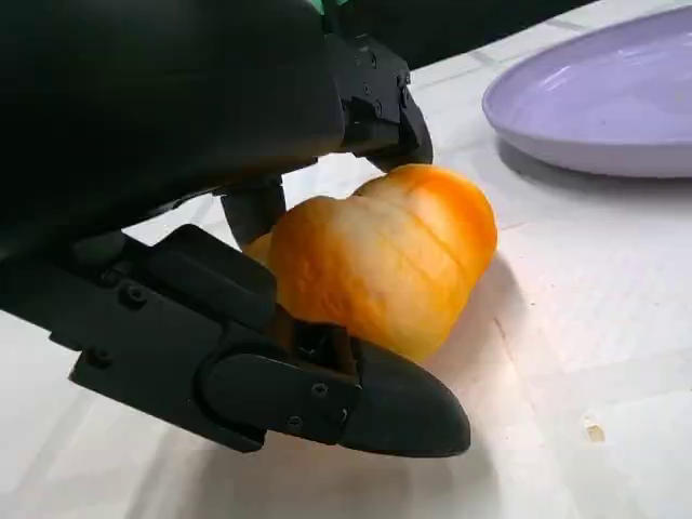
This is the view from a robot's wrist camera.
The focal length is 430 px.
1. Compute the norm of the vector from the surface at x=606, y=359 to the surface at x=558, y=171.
0.138m.
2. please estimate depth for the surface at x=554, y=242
0.187m.
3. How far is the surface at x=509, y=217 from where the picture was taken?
0.214m.
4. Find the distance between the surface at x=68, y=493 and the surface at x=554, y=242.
0.220m.
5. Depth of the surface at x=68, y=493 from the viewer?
0.159m.
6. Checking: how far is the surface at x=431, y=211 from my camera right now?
0.138m.
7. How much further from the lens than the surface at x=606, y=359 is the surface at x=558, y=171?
0.105m.
